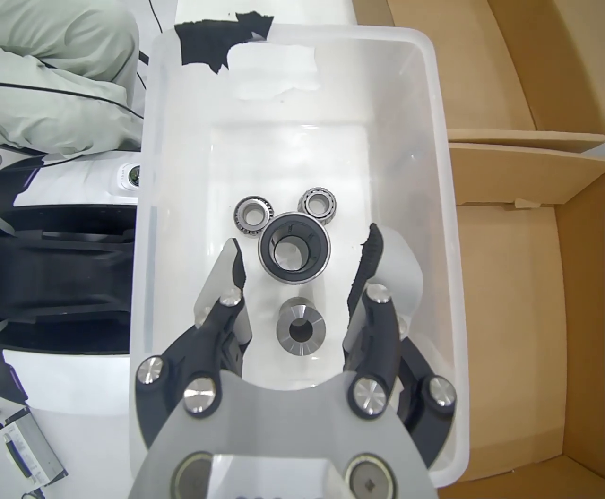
> How much greater is the camera distance to the large black-and-steel bearing at [292, 253] than to the steel sleeve at [301, 330]? Measure in mm.
50
> The bin at [440, 199] — depth? Measure in mm.
137
> closer to camera: the spot at [474, 190] or the spot at [64, 260]?
spot at [474, 190]
